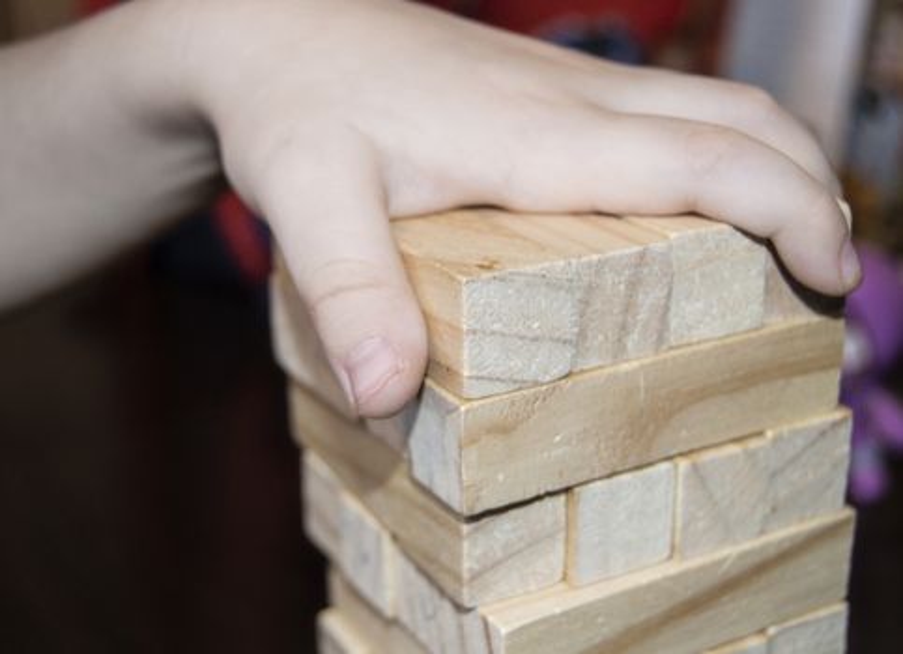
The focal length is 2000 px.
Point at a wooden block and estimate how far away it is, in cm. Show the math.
Pixel: (623, 413)
Edges: (414, 469), (840, 357)
Size in the image = √((840 - 414)² + (469 - 357)²) = 440 px
Real size ≈ 7.0 cm
Depth = focal length × real size / size in the image = 2000 × 7.0 / 440 = 31.8 cm
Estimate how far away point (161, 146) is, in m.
0.381
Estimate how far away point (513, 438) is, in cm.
30.8
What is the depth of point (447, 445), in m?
0.308
